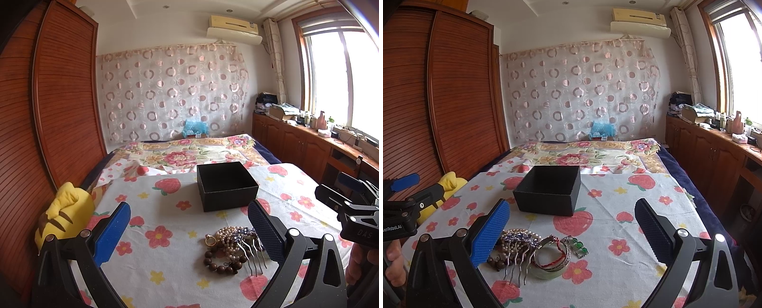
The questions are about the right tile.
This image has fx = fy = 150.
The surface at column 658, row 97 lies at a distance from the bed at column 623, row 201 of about 2.12 m.
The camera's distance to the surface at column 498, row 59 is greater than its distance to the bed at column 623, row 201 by 1.58 m.
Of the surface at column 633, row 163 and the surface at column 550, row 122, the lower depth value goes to the surface at column 633, row 163.
